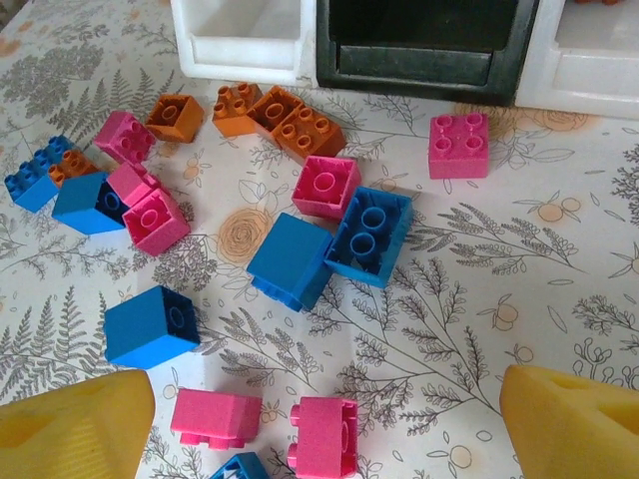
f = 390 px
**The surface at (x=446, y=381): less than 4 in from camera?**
No

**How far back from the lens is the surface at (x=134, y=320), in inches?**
About 8.5 in

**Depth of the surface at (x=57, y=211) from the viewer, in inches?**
About 10.8 in

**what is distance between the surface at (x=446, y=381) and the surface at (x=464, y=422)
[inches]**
About 0.7 in

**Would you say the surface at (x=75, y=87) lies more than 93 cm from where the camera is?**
No

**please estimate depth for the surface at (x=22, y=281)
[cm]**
About 30.0 cm

